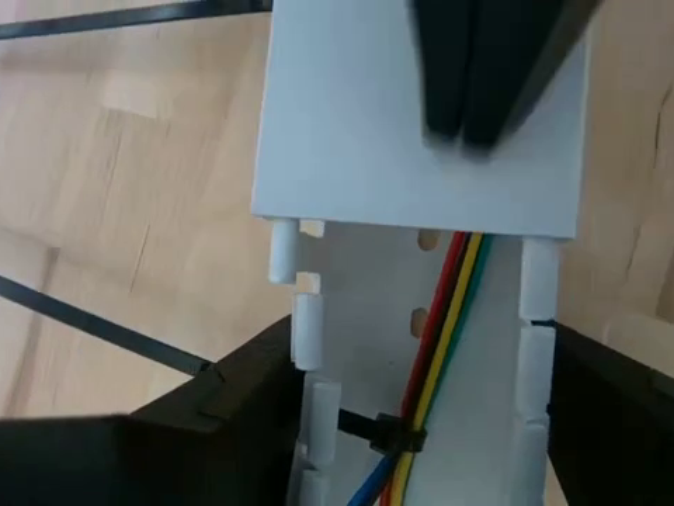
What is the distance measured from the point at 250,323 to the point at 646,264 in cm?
10.1

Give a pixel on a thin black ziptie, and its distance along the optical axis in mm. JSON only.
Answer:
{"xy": [378, 430], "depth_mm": 111}

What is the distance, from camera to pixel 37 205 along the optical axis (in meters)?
0.152

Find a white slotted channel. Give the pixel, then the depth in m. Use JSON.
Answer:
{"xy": [417, 155], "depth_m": 0.076}

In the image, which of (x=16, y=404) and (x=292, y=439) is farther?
(x=16, y=404)

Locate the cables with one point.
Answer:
(448, 331)

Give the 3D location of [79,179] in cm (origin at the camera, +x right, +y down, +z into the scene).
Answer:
(-7.9, -2.3, 14.8)

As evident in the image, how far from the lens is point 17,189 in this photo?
15.5 centimetres

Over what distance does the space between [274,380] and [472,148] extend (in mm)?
49

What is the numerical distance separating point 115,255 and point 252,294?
0.151 ft

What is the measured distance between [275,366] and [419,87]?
5.3 cm

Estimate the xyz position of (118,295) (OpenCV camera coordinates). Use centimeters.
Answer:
(-6.4, 1.3, 14.0)

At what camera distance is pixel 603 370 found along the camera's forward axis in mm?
71

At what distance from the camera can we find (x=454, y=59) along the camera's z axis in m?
0.061

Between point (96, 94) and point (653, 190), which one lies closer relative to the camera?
point (653, 190)

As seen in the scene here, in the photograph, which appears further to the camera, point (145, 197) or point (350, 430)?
point (145, 197)

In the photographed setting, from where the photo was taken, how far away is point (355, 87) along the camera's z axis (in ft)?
0.257

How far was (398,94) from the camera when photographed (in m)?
0.077

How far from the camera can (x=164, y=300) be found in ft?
0.445

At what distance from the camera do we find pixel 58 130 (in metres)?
0.152
